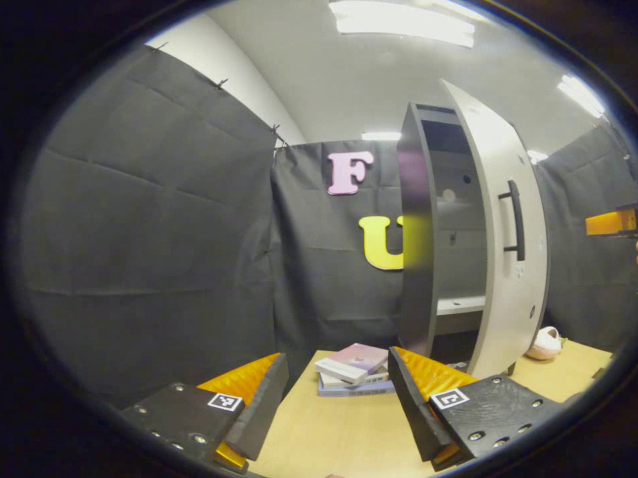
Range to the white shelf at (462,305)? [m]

0.421 m

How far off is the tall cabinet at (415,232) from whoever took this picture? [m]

0.584 m

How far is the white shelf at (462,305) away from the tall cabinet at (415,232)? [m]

0.278 m

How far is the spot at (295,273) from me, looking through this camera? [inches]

43.9 in

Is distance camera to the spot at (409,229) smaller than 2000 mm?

yes

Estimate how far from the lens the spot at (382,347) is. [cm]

92.8 cm

